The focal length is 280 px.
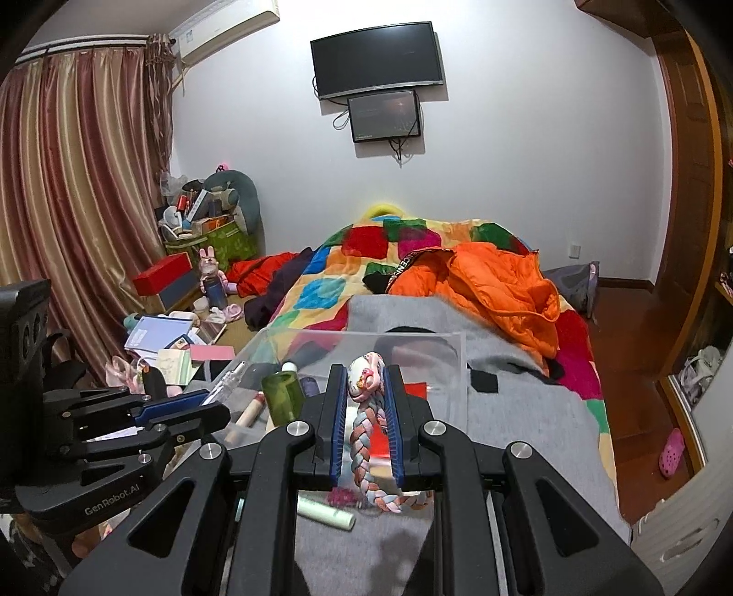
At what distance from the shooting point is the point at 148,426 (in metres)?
0.110

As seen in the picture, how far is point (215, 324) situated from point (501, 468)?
1134 millimetres

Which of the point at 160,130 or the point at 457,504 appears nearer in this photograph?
the point at 457,504

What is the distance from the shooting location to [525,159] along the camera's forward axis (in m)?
1.314

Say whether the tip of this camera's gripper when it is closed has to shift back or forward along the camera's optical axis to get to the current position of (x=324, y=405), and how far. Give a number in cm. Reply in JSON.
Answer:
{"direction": "back", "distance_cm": 3.8}

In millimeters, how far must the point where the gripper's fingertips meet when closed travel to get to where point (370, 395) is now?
17

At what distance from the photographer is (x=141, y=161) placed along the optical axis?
1382 millimetres

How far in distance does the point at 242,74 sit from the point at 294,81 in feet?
1.447

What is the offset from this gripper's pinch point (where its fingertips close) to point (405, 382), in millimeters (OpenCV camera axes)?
(53, 58, 204)

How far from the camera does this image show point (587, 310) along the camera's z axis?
127.1cm

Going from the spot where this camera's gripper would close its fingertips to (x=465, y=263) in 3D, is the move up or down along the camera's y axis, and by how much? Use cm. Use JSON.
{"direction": "up", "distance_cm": 11.5}

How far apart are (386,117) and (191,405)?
1.643m

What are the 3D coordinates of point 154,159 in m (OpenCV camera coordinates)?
(-1.577, -1.104, 1.514)

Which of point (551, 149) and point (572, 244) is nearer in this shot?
point (551, 149)

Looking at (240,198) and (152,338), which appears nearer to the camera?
(152,338)

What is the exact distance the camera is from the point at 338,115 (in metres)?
1.443

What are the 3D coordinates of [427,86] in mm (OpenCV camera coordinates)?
(378, -1244, 1235)

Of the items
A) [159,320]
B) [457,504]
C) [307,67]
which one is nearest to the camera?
[457,504]

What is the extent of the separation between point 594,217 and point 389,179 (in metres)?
1.421

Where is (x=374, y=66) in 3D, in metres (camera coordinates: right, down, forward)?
(0.078, -1.333, 1.171)

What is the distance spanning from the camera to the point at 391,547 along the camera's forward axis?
0.164m

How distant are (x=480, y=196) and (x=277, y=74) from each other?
1.538 meters

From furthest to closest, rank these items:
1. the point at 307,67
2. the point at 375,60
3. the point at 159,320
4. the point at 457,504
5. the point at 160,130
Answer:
the point at 160,130, the point at 307,67, the point at 375,60, the point at 159,320, the point at 457,504

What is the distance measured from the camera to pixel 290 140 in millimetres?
1580

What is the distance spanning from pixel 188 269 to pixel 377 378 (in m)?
1.394

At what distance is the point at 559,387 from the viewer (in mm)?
288

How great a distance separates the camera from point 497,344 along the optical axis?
43.2cm
